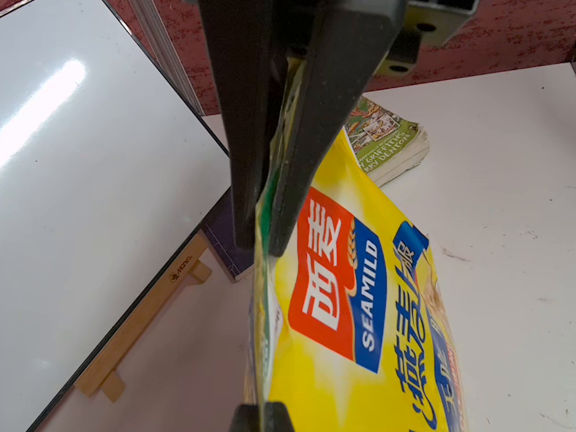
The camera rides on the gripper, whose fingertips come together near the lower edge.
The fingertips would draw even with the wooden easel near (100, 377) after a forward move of 19.1 centimeters.
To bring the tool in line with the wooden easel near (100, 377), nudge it left.
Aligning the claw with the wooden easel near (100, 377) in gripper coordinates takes 15.9 centimeters to the left and 21.0 centimeters down.
